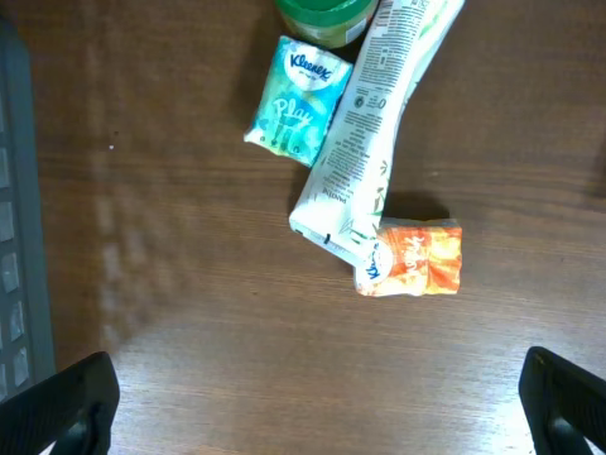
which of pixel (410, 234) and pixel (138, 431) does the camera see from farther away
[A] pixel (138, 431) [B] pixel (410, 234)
A
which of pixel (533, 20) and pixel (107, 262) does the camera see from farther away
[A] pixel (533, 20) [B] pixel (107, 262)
B
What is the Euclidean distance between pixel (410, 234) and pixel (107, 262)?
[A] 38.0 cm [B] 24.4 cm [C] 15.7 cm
B
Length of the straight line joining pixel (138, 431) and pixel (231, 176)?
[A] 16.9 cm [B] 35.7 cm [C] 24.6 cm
C
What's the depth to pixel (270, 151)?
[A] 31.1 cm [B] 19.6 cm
A
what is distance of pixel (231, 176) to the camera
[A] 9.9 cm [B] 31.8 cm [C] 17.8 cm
B
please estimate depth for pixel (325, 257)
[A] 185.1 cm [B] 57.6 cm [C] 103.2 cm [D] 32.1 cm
D
